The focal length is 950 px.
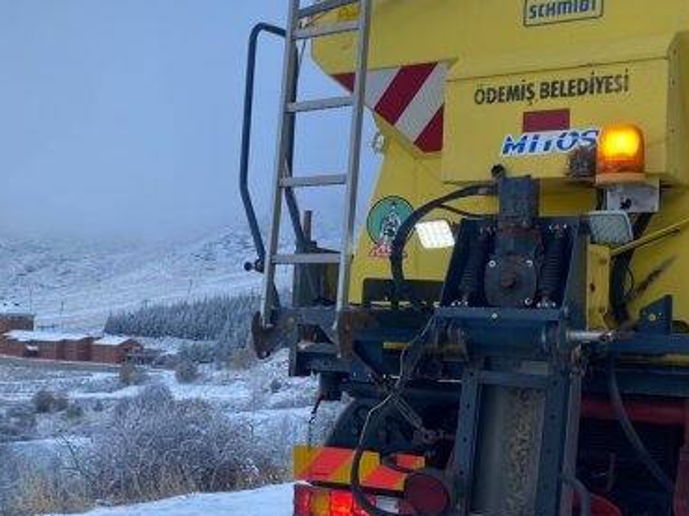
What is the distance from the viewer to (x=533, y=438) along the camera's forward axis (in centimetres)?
341

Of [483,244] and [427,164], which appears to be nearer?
[483,244]

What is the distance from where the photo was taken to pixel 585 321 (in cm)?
347

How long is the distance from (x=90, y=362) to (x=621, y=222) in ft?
133

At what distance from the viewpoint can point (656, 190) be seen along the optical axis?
378 cm

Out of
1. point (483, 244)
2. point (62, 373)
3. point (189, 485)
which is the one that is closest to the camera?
point (483, 244)

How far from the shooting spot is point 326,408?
1695cm

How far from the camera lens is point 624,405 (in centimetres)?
388

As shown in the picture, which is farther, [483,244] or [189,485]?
[189,485]

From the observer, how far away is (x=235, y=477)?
10.2m

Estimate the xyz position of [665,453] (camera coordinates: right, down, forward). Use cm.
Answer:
(131, 81, 404)

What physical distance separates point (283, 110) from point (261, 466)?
7.44 meters

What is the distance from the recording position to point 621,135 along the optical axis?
374cm

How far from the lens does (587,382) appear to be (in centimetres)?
374

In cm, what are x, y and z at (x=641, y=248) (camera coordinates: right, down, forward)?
(120, -3, 405)

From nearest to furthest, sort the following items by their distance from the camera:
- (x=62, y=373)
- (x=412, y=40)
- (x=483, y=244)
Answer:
1. (x=483, y=244)
2. (x=412, y=40)
3. (x=62, y=373)

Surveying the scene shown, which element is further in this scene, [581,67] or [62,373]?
[62,373]

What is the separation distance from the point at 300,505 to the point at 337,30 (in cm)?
214

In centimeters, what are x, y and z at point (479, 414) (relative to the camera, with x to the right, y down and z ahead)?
(48, 57, 350)

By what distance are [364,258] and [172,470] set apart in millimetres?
6132

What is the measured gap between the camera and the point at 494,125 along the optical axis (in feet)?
13.5

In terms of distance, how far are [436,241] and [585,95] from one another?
2.93 ft

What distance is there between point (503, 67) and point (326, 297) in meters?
1.39
